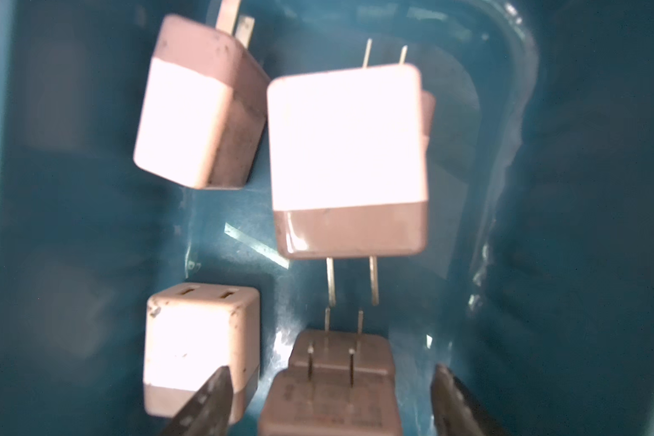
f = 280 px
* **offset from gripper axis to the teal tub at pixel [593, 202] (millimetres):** 74 right / 58 up
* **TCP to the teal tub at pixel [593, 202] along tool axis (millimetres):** 14
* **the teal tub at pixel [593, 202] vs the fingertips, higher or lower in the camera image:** higher
